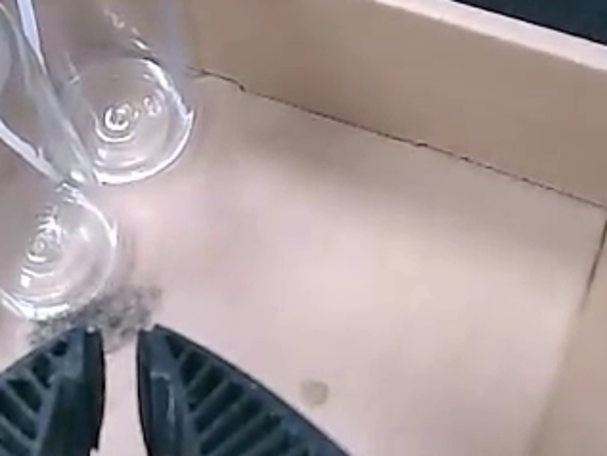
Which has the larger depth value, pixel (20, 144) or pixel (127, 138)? pixel (127, 138)
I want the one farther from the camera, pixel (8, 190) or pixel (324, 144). pixel (324, 144)
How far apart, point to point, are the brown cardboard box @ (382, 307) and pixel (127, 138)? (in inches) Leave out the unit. 3.1
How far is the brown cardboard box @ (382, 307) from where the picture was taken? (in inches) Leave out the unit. 8.3
